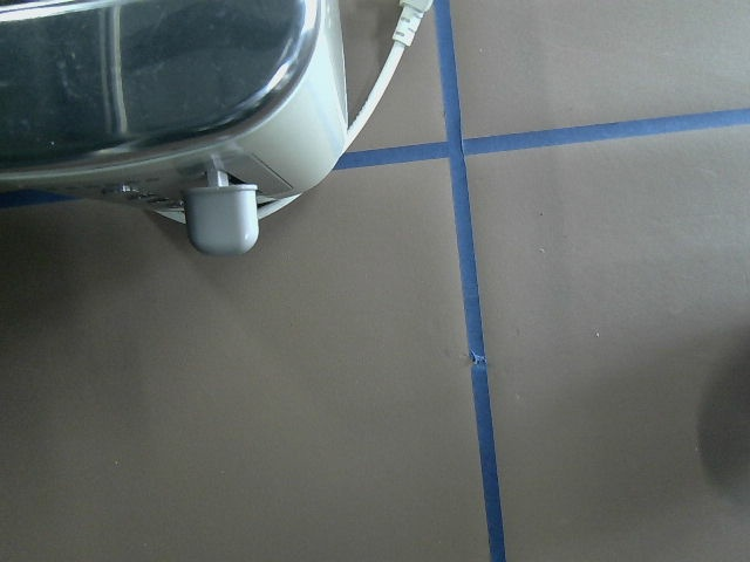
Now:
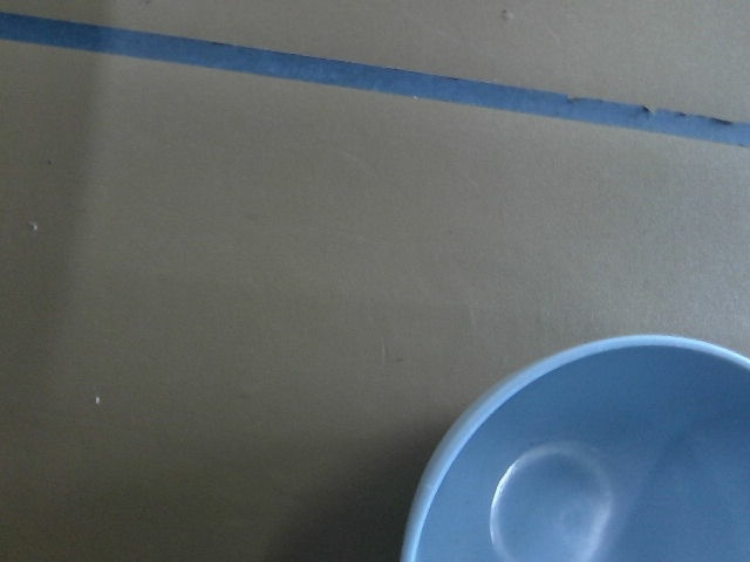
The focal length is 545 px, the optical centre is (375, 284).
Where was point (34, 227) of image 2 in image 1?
[542, 251]
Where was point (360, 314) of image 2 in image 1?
[727, 259]
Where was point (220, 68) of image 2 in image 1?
[620, 137]
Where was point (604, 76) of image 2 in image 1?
out of view
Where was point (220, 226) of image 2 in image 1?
[640, 227]
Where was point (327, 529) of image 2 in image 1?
[731, 378]
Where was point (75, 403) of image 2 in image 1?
[586, 338]
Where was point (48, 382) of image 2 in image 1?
[570, 330]
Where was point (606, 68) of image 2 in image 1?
out of view
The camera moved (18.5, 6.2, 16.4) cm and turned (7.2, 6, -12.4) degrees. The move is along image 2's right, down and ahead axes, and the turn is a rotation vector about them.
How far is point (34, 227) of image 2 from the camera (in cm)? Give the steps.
Same point in image 1: (542, 251)
Lens distortion: small
Without the rotation = (542, 251) rotated by (-7.2, -6, 12.4) degrees = (478, 349)
Disparity in x = 478 − 34 = 444 px
Pixels from centre = 478 − 375 = 103 px
Depth = (focal length × move right − pixels from centre × move ahead) ÷ disparity = (545 × 18.5 − 103 × 16.4) ÷ 444 = (10082.5 − 1689.2) ÷ 444 = 8393.3 ÷ 444 = 18.9 cm
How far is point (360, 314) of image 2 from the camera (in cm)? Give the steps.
Same point in image 1: (727, 259)
Lens distortion: small
Without the rotation = (727, 259) rotated by (-7.2, -6, 12.4) degrees = (645, 393)
Disparity in x = 645 − 360 = 285 px
Pixels from centre = 645 − 375 = 270 px
Depth = (focal length × move right − pixels from centre × move ahead) ÷ disparity = (545 × 18.5 − 270 × 16.4) ÷ 285 = (10082.5 − 4428) ÷ 285 = 5654.5 ÷ 285 = 19.8 cm
